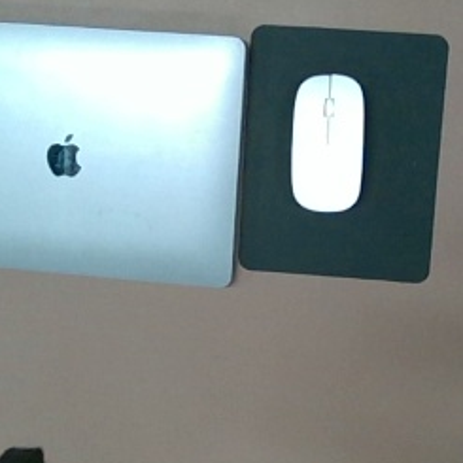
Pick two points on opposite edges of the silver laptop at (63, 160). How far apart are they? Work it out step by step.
True span: about 20.8 cm
Edges: (57, 270), (72, 27)
Apparent span = sqrt((72 - 57)^2 + (270 - 27)^2) = 243 px
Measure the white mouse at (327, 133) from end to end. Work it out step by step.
True span: about 11.4 cm
Edges: (327, 74), (327, 212)
Apparent span = 212 - 74 = 138 px
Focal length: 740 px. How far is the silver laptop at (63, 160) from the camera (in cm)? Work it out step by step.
Depth = focal length * true span / apparent span = 740 * 20.8 / 243 = 63.3 cm
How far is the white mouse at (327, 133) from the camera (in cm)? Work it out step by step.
Depth = focal length * true span / apparent span = 740 * 11.4 / 138 = 61.1 cm
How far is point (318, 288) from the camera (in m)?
0.633
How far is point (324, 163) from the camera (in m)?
0.610
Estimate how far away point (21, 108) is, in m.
0.621
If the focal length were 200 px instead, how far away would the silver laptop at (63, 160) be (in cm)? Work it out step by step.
Depth = focal length * true span / apparent span = 200 * 20.8 / 243 = 17.1 cm
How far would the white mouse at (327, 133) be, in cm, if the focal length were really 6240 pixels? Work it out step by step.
Depth = focal length * true span / apparent span = 6240 * 11.4 / 138 = 515.5 cm
